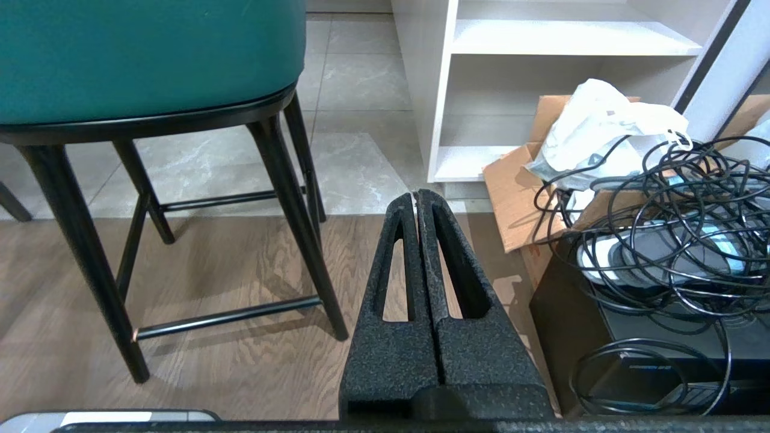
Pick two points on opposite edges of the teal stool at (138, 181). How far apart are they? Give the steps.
Real size ~ 47.7 cm
Edge pixels: (44, 194), (311, 159)
Size in the image = sqrt((311 - 44)**2 + (194 - 159)**2) = 269 px
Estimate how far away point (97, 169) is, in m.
1.206
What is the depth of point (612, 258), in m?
0.596
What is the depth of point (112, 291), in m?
0.608
